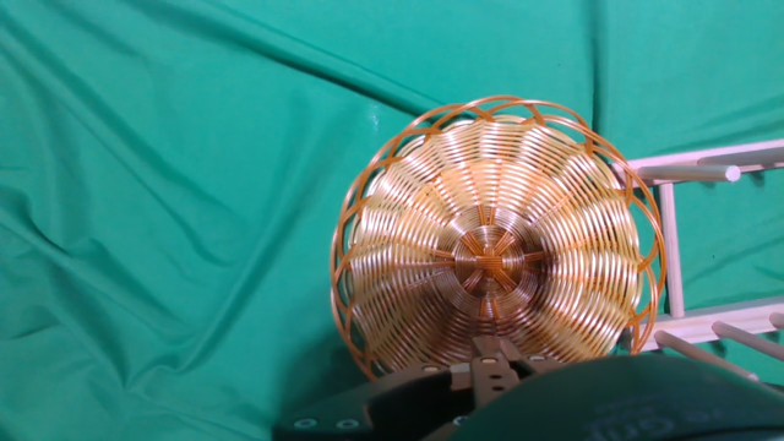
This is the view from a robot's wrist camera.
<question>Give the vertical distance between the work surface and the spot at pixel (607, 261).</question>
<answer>1.9 cm.</answer>
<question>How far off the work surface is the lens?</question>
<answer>37.8 cm.</answer>
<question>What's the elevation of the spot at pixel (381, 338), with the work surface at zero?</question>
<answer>2.1 cm.</answer>
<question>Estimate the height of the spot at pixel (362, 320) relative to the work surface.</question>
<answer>2.3 cm.</answer>
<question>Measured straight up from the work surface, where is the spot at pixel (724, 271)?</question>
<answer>0.0 cm.</answer>
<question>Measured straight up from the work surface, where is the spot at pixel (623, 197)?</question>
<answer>2.3 cm.</answer>
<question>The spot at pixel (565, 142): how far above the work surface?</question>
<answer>1.9 cm.</answer>
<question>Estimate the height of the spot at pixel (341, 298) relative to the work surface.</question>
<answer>2.3 cm.</answer>
